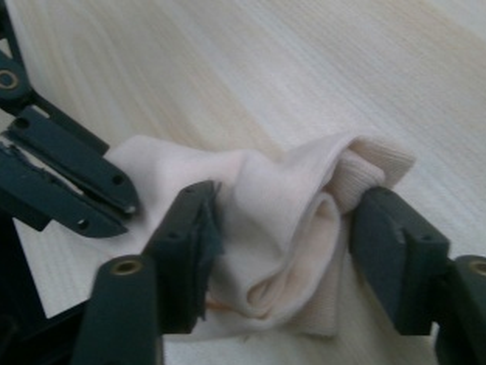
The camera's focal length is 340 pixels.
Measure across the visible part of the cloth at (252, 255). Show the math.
True size ≈ 4.6 cm
Edges: (251, 151), (254, 331)
Apparent size = √((254 − 251)² + (331 − 151)²) = 180 px
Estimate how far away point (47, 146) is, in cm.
8.9
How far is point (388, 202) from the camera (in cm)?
7.7
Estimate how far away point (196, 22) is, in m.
0.158
